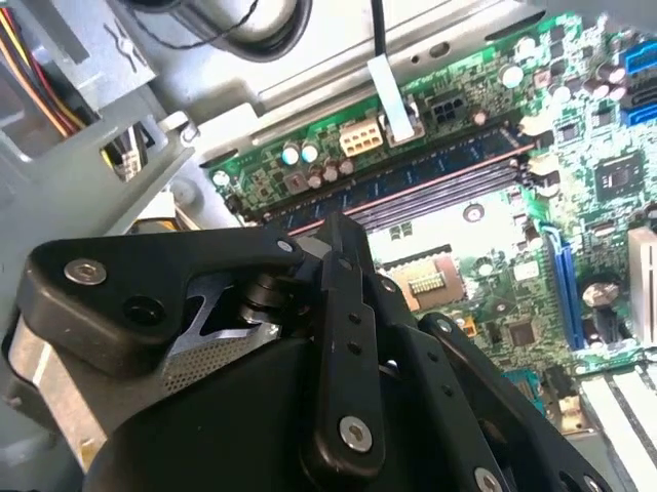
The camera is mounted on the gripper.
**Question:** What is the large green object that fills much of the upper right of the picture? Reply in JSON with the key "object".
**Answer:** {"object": "computer motherboard"}

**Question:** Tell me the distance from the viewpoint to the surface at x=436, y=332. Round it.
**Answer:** 4 in.

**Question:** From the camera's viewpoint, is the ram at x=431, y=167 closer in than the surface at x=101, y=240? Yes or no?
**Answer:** No.

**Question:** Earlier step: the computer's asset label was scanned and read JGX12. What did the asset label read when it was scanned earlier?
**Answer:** JGX12

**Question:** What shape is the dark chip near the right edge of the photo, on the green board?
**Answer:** Square

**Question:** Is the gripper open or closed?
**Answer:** The gripper looks closed, with its fingers together.

